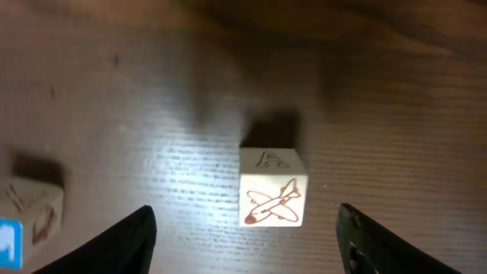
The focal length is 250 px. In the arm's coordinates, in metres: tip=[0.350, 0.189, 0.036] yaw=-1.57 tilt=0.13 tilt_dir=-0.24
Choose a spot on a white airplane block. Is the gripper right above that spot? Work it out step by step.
White airplane block: at (272, 193)
Going straight down, the gripper lands at: (239, 201)
Error right in the image ~ 0.014 m
Error up in the image ~ 0.004 m
Image right, in the arm's axes = (cos(yaw), sin(yaw)) = (cos(-1.57), sin(-1.57)) = (0.001, -1.000)
Image up, in the arm's axes = (-sin(yaw), cos(yaw)) = (1.000, 0.001)
Move = error right * image right + error up * image up = 0.014 * (0.001, -1.000) + 0.004 * (1.000, 0.001) = (0.004, -0.014) m
Goal = tip + move = (0.350, 0.189) + (0.004, -0.014) = (0.354, 0.175) m
Length of the move = sqrt(0.004**2 + (-0.014)**2) = 0.015 m
Lined up (within 0.02 m)? 0.015 < 0.02, so yes
